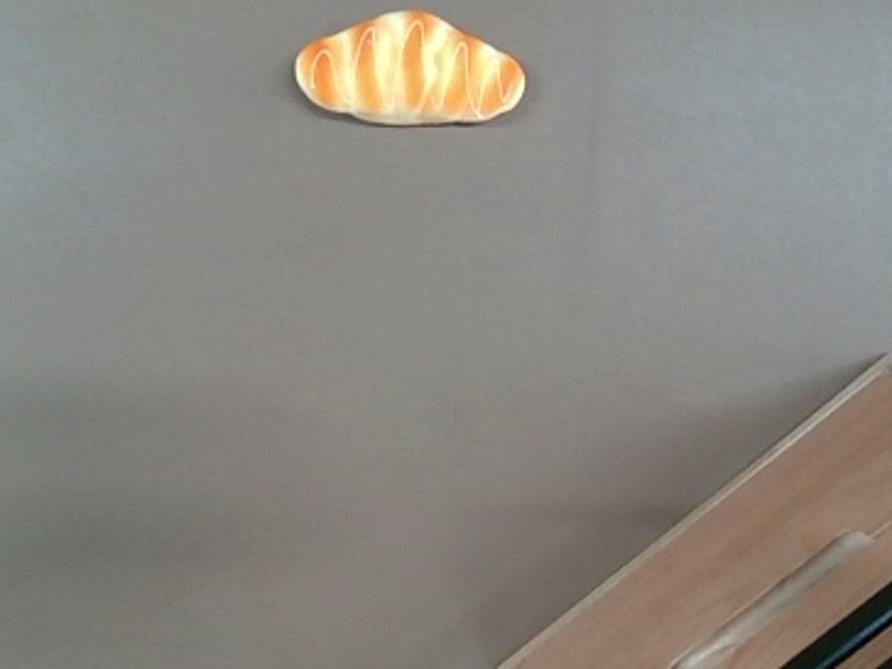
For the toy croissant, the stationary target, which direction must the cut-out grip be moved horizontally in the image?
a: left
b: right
a
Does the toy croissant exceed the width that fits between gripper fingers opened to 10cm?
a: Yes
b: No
b
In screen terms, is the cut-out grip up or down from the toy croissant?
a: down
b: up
a
